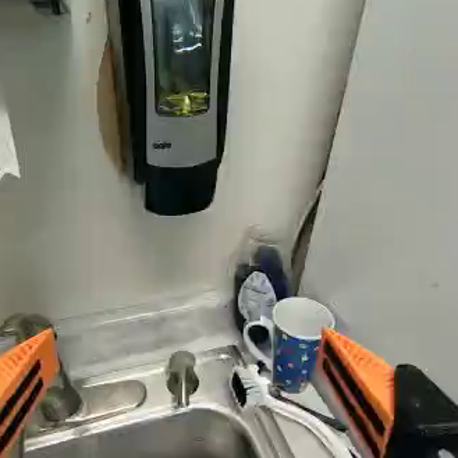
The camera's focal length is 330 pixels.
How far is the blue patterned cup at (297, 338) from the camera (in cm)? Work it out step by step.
True size ≈ 11.9 cm
Edges: (269, 361), (330, 314)
Size in pixels = √((330 - 269)² + (361 - 314)²) = 77 px
Distance from the camera = focal length × true size / size in pixels = 330 × 11.9 / 77 = 51.0 cm
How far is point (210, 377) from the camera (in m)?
0.572
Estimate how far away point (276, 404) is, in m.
0.495
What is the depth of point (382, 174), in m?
0.374
